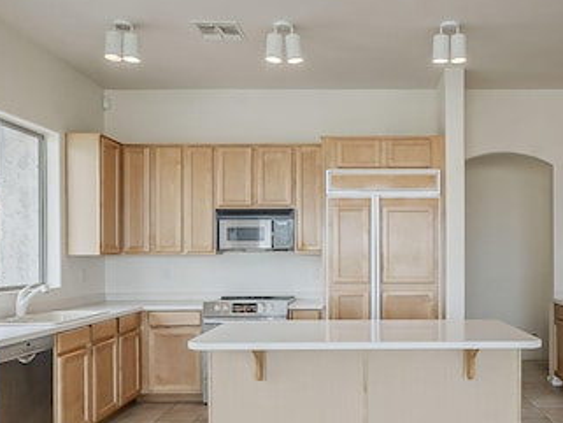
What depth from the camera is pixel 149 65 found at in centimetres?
533

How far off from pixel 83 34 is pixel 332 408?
3313 millimetres

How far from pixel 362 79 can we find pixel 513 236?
2837mm

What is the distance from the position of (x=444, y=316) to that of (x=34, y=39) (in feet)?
13.0

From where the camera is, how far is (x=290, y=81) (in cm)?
561

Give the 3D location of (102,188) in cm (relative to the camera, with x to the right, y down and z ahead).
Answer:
(-151, -18, 528)

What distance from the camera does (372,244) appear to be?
491cm

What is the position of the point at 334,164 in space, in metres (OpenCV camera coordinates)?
(0.49, -0.41, 5.08)

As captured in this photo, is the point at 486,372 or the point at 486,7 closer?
the point at 486,372

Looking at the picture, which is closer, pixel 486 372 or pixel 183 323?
pixel 486 372

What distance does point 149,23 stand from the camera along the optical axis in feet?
14.3

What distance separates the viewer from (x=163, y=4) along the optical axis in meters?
4.02

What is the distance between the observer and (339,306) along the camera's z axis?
494 centimetres

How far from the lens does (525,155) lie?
5545mm

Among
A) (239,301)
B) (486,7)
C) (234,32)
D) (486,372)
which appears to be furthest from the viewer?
(239,301)

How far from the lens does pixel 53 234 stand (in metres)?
5.16

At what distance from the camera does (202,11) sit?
161 inches

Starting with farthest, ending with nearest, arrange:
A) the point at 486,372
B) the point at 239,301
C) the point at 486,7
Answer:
the point at 239,301 → the point at 486,7 → the point at 486,372

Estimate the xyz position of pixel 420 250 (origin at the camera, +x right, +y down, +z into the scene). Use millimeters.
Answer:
(1226, 340, 4863)

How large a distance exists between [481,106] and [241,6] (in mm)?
2839

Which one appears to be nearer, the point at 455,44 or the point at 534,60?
the point at 455,44

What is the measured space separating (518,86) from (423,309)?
97.2 inches

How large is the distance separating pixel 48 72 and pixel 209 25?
5.24 feet
